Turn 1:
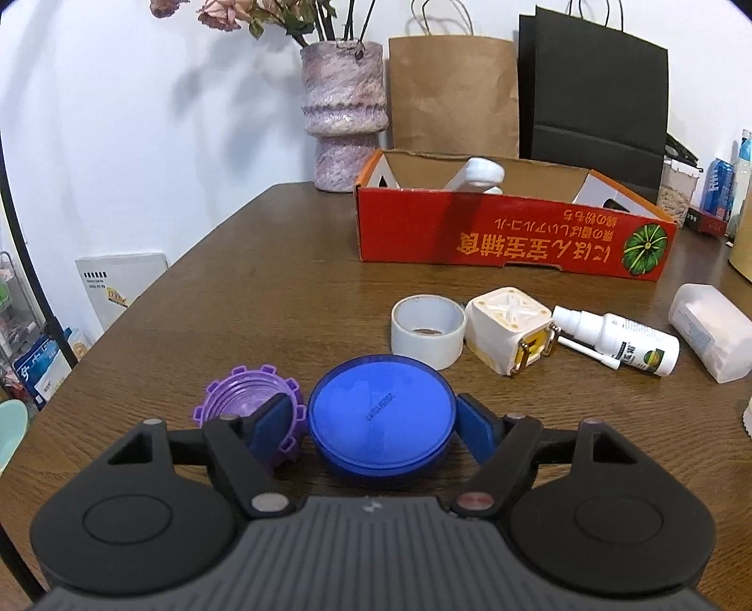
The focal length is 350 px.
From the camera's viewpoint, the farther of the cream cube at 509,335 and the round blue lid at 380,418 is the cream cube.
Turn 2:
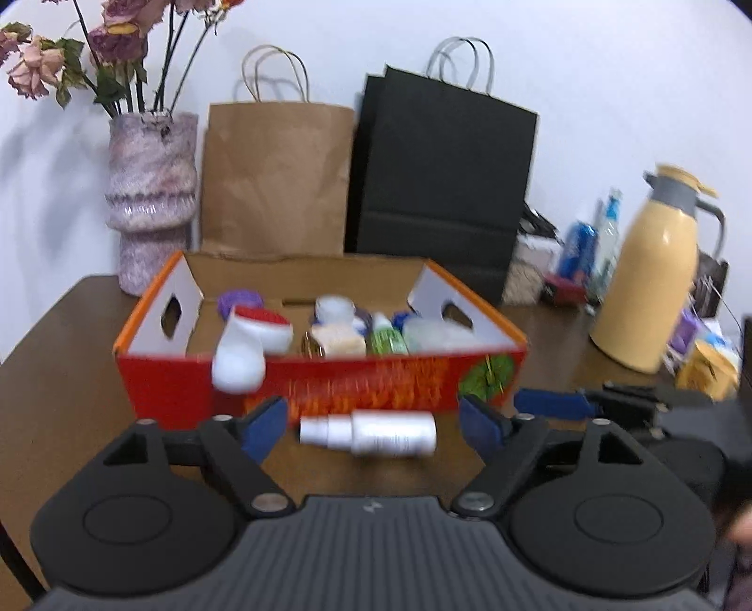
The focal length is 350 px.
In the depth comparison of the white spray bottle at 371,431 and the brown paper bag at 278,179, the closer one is the white spray bottle.
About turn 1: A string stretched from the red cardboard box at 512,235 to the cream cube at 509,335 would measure 13.8 centimetres.
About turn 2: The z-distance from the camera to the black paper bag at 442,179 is 44.1 centimetres.
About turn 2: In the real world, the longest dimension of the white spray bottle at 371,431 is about 9.8 centimetres.
